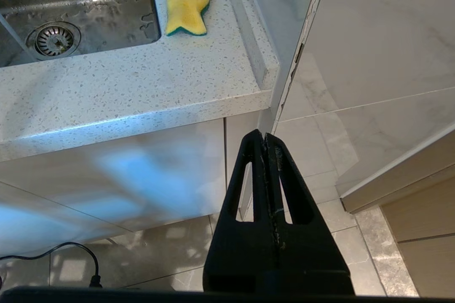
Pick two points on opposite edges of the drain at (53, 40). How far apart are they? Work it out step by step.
True span ≈ 8.0 cm
Edges: (36, 40), (73, 40)
Span in pixels = 73 - 36 = 37 px
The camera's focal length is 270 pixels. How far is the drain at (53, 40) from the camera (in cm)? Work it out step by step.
Depth = focal length * true span / span in pixels = 270 * 8.0 / 37 = 58.4 cm
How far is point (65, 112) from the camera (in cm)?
28.1
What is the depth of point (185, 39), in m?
0.324
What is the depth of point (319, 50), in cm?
23.2
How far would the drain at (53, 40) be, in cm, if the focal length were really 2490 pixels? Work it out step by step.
Depth = focal length * true span / span in pixels = 2490 * 8.0 / 37 = 538.4 cm
